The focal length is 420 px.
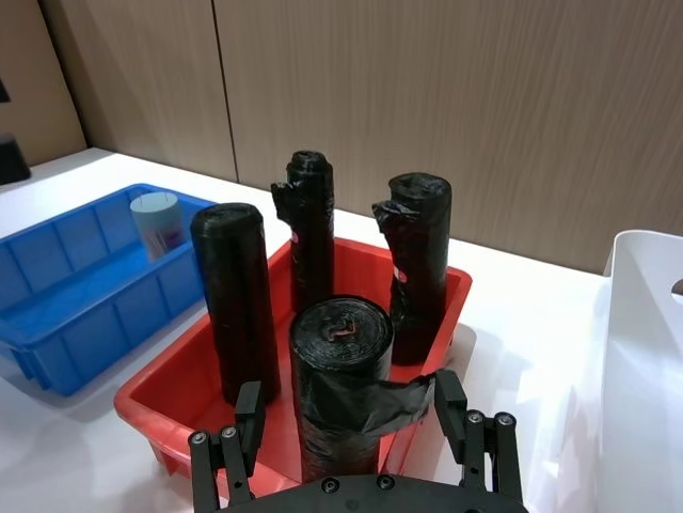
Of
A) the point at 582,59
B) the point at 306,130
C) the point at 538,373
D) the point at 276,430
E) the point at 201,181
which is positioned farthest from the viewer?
the point at 201,181

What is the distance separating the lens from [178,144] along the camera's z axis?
2.396 feet

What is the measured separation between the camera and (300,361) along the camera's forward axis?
0.169m

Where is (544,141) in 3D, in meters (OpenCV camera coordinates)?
(0.222, -0.124, 0.450)

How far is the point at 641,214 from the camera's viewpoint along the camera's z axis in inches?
17.26

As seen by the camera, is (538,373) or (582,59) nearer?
(538,373)

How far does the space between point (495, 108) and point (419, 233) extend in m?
0.242

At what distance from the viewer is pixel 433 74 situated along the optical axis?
0.473 meters

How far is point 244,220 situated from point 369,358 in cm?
13.0

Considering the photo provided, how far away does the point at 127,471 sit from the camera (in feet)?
0.956

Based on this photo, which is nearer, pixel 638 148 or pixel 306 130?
pixel 638 148

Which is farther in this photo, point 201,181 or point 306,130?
point 201,181

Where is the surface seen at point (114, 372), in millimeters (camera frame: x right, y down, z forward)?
(-196, 101, 364)

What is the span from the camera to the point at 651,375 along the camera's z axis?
1.189ft

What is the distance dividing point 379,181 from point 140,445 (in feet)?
1.354

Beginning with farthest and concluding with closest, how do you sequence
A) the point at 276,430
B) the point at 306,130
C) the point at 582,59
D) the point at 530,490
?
the point at 306,130 > the point at 582,59 > the point at 276,430 > the point at 530,490

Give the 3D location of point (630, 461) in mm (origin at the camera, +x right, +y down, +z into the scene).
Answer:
(210, 148, 301)

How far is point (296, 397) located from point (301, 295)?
22.5 cm

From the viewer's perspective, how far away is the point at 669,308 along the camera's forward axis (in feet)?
1.170

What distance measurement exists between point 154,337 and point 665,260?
45.5 cm

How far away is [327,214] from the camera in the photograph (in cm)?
36.3

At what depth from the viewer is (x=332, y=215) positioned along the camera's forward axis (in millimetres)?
370

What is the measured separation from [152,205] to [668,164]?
1.722 ft
